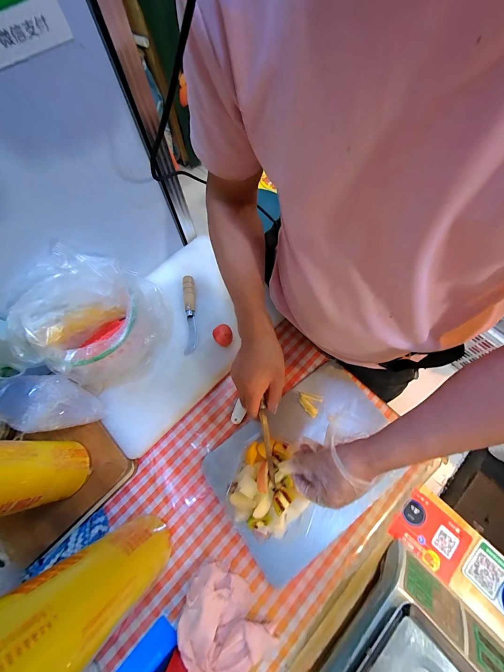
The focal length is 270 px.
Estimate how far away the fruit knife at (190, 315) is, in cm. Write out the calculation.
Opposite edges: (189, 275), (191, 353)
Real size parallel to the image plane ~ 16.8 cm
Size in pixels = sqrt((191 - 189)**2 + (353 - 275)**2) = 78 px
Depth = focal length * real size / size in pixels = 270 * 16.8 / 78 = 58.2 cm
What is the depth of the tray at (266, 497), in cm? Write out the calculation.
Opposite edges: (272, 438), (272, 536)
Real size parallel to the image plane ~ 16.8 cm
Size in pixels = 536 - 438 = 98 px
Depth = focal length * real size / size in pixels = 270 * 16.8 / 98 = 46.3 cm
